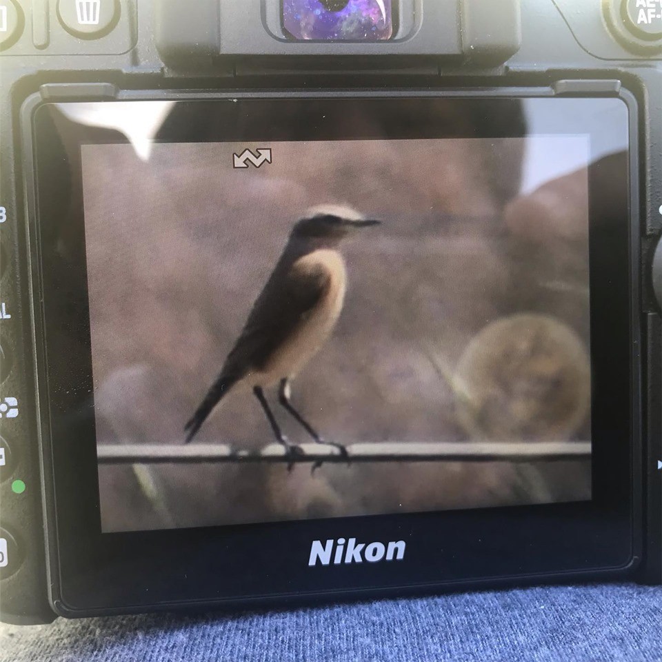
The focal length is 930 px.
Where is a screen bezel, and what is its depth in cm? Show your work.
Location: (289, 545)
Edge pixels: (41, 404), (636, 400)
Size in pixels = √((636 - 41)² + (404 - 400)²) = 595 px
Actual size ≈ 7.7 cm
Depth = focal length · actual size / size in pixels = 930 · 7.7 / 595 = 12.0 cm
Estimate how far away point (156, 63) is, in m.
0.118
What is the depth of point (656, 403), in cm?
12.4
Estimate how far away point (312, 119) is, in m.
0.119
